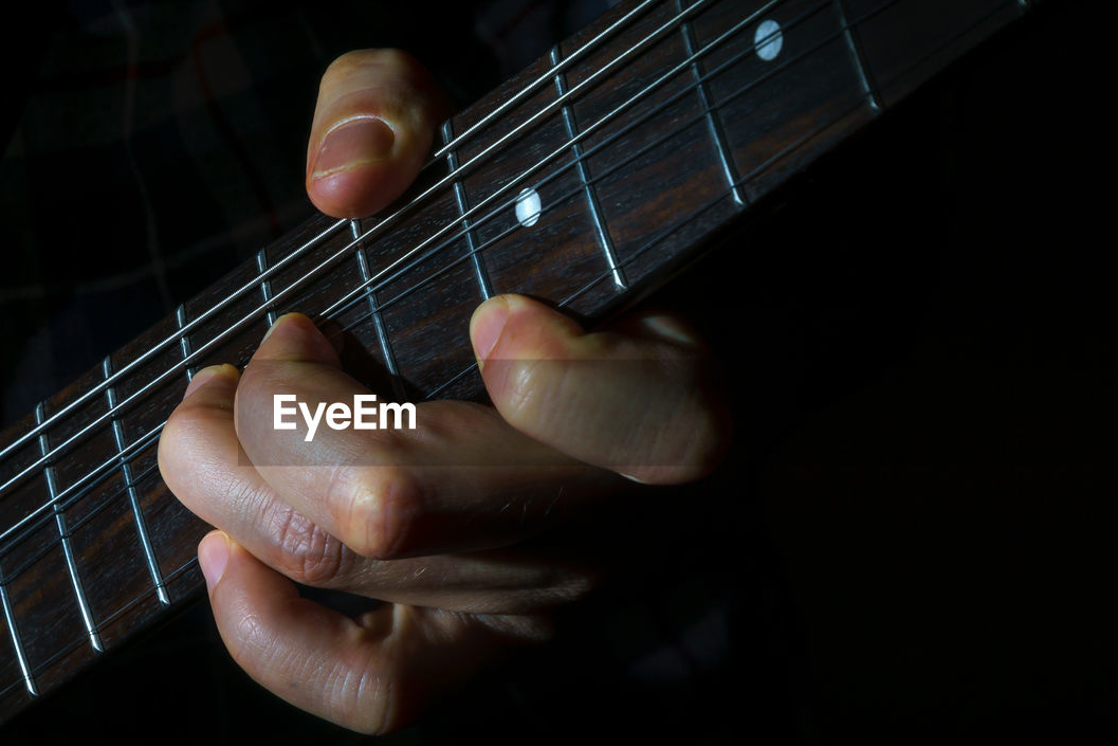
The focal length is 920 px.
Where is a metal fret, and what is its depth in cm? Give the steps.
Pixel: (63, 533)
Edges: (42, 403), (96, 650)
Apparent size = sqrt((96 - 42)^2 + (650 - 403)^2) = 253 px
Physical size: about 4.9 cm
Distance = focal length * physical size / apparent size = 920 * 4.9 / 253 = 17.8 cm
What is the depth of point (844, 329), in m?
0.233
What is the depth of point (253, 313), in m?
0.173
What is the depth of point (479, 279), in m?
0.151
